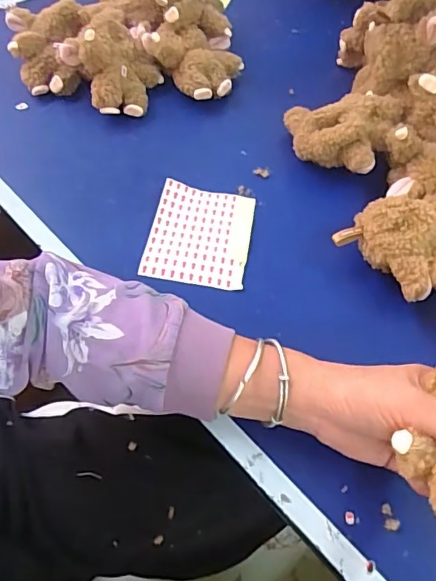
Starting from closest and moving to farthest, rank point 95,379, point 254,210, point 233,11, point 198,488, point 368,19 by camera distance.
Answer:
point 95,379 → point 198,488 → point 254,210 → point 368,19 → point 233,11

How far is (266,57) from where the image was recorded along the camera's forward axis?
2.264ft

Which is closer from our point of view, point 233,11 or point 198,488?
point 198,488

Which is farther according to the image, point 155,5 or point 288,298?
point 155,5

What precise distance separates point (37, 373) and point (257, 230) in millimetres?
254

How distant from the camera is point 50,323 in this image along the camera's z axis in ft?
1.154

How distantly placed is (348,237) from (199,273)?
0.147 meters

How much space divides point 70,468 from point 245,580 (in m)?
0.496

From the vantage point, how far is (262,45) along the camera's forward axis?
0.706 m

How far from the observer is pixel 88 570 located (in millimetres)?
495

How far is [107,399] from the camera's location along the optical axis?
1.232 feet

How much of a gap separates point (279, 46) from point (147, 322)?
1.754 ft

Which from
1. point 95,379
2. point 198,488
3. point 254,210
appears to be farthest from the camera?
point 254,210

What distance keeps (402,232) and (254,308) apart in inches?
5.99

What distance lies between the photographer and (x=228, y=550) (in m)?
0.477

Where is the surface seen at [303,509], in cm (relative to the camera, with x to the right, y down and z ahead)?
(6.3, 15.6, 37.0)

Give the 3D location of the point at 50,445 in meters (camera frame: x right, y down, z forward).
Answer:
(-0.155, 0.140, 0.466)

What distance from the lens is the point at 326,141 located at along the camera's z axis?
516 mm

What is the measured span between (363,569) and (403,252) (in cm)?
24.9

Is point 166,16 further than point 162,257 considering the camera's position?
Yes

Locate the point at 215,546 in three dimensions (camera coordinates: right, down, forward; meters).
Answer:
(-0.002, 0.232, 0.473)

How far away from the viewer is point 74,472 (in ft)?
1.493

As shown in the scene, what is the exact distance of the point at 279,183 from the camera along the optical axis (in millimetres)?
542
